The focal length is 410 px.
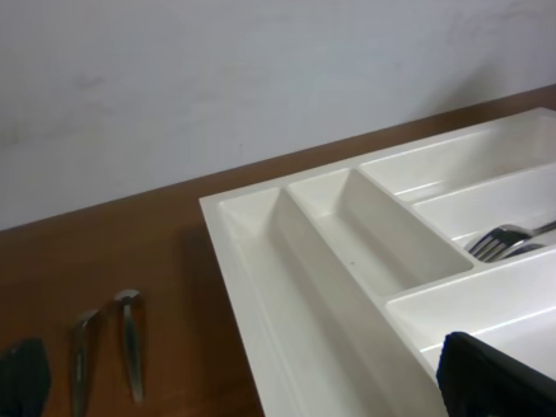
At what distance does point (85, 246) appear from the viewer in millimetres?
495

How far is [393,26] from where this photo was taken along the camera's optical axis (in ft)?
2.06

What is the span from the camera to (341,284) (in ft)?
1.07

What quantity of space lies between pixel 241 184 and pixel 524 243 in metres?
0.34

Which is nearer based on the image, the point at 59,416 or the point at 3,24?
the point at 59,416

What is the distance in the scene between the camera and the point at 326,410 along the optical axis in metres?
0.27

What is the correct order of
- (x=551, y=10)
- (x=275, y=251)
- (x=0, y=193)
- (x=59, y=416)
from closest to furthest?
(x=59, y=416)
(x=275, y=251)
(x=0, y=193)
(x=551, y=10)

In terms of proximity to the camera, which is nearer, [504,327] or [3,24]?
[504,327]

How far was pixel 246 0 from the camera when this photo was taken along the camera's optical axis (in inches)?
21.53

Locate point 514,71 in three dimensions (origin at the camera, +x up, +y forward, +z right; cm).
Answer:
(23.1, 72.5, 39.8)

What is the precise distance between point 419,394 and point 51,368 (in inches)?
11.20

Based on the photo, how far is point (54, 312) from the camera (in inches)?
15.36

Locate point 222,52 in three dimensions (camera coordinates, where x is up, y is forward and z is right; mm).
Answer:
(214, 564, -78)

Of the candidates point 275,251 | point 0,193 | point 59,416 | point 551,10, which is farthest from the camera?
point 551,10

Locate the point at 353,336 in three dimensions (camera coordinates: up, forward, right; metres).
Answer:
(-0.096, 0.313, 0.055)

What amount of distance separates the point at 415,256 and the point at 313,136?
336 mm

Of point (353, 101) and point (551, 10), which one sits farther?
point (551, 10)

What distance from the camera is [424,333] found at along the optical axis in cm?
29.8

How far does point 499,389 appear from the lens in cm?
7.7

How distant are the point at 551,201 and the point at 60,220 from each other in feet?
1.96

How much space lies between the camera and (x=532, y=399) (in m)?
0.07

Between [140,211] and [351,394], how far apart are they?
0.38 m

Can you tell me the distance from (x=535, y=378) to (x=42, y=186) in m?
0.62
